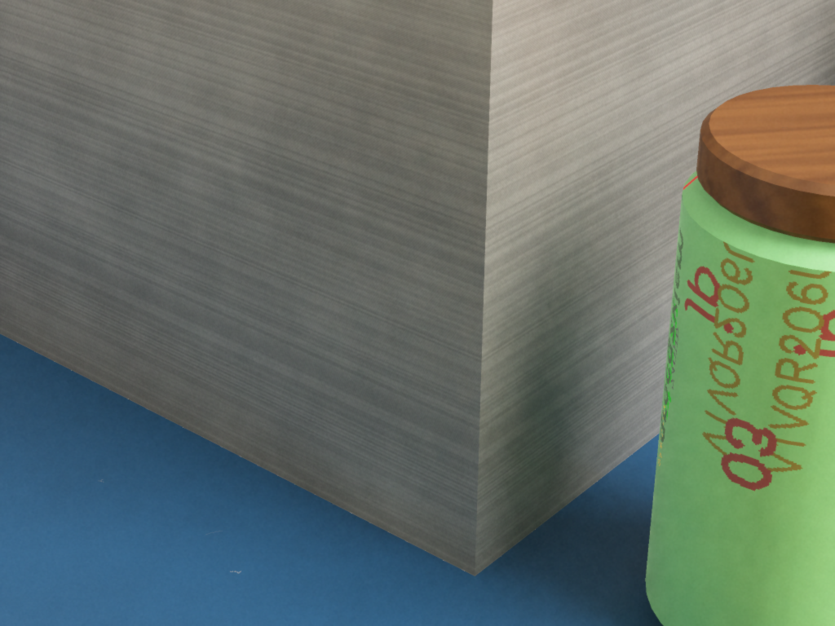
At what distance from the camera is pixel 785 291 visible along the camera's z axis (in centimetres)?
39.4

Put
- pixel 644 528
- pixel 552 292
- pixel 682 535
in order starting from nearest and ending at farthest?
1. pixel 682 535
2. pixel 552 292
3. pixel 644 528

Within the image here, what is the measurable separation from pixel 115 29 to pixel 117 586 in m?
0.172

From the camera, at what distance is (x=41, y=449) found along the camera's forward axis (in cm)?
55.5

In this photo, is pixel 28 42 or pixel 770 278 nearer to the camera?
pixel 770 278

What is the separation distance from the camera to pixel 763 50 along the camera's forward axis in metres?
0.536

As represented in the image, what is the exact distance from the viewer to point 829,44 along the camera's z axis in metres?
0.574

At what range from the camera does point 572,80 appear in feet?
1.477

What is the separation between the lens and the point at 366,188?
1.522 feet

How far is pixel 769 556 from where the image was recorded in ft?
1.409

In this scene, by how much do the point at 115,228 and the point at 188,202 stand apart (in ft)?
0.141

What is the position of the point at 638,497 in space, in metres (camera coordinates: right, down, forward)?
(0.072, 0.060, 0.533)

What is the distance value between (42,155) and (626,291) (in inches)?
8.08

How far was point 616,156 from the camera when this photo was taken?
1.581 ft

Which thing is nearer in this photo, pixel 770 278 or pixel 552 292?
pixel 770 278

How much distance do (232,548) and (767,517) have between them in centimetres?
17.1

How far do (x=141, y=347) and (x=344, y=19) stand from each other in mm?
170

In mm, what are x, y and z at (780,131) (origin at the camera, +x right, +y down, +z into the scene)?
(91, -45, 410)

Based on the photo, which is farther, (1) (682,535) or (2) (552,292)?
(2) (552,292)

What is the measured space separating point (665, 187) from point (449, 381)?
9.9 cm

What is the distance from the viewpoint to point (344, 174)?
46.8 cm

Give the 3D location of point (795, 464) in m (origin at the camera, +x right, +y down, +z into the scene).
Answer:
(0.096, 0.038, 0.414)

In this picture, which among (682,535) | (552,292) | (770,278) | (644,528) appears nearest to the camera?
(770,278)
